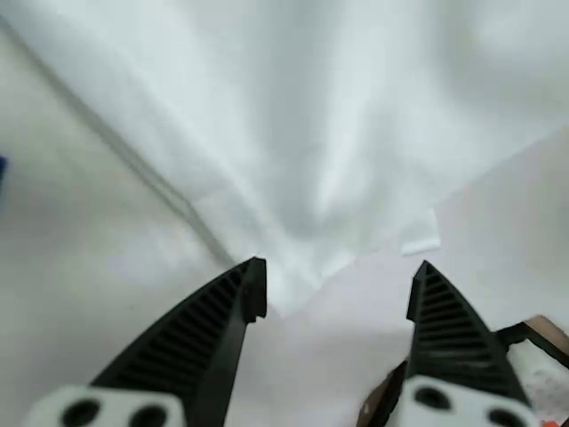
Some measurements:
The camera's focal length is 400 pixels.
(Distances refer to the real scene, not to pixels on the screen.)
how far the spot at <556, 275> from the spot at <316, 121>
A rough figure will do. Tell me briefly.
Straight line: 14cm.

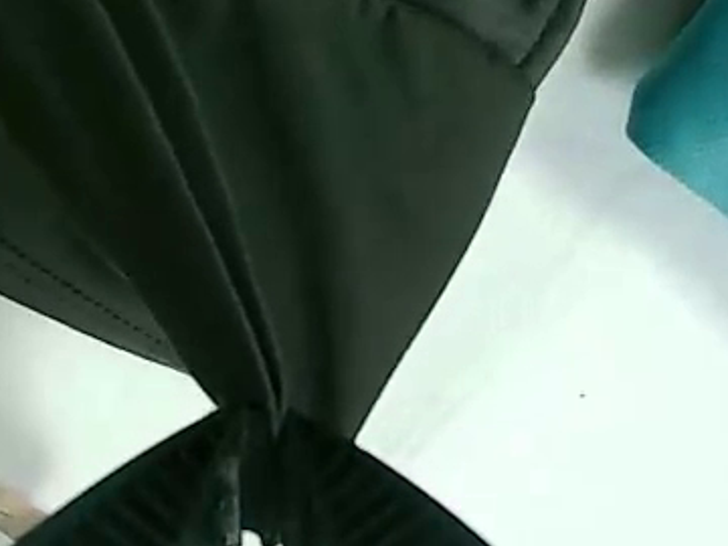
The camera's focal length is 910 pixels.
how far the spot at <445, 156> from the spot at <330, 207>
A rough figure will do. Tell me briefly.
Straight line: 3cm.

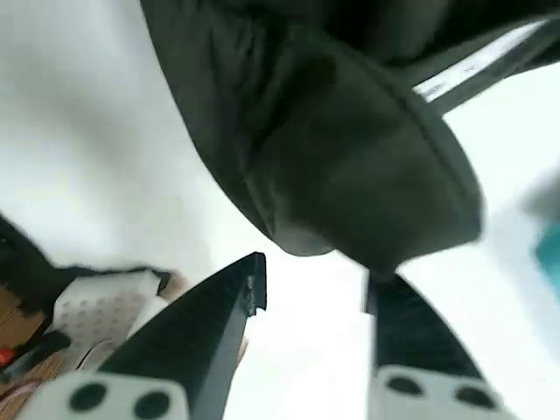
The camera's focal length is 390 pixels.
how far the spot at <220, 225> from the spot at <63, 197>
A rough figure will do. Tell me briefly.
Straight line: 8cm.

